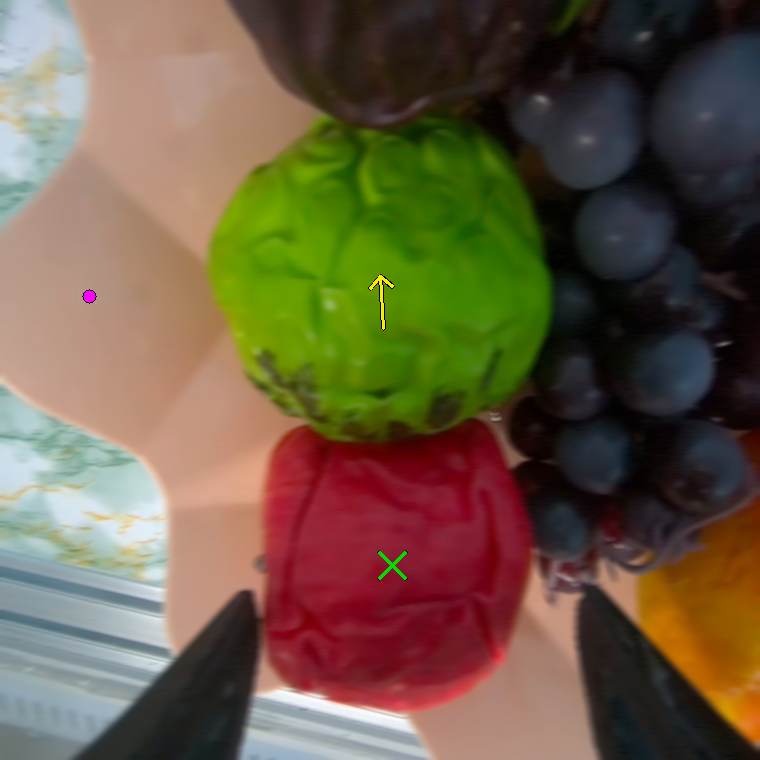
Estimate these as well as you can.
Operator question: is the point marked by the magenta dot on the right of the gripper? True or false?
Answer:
false
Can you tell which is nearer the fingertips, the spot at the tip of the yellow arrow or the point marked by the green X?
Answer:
Checking the spot at the tip of the yellow arrow against the point marked by the green X, the one nearer my gripper is the point marked by the green X.
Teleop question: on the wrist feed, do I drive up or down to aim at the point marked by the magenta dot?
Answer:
Per the wrist feed, pointing the jaws at the point marked by the magenta dot needs a move up.
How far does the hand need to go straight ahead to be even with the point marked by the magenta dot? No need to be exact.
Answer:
Along where the gripper points, the separation between its tips and the point marked by the magenta dot is 36 millimetres.
